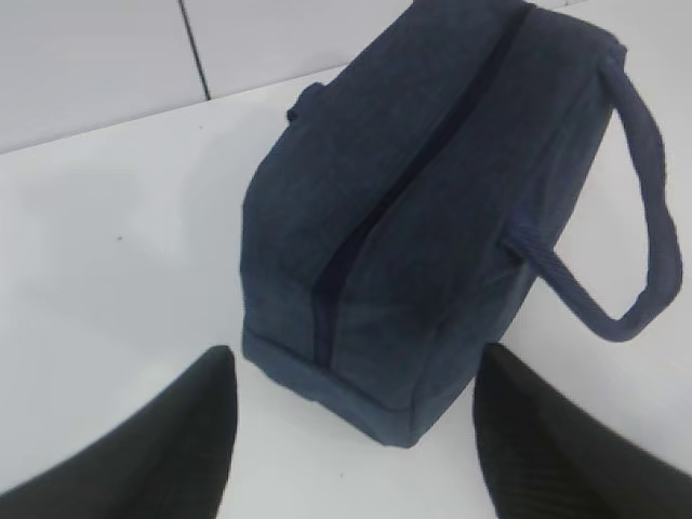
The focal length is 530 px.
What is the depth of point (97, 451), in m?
0.08
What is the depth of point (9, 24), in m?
0.32
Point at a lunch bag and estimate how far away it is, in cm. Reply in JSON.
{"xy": [433, 207], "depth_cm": 18.4}
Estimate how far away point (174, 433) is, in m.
0.08
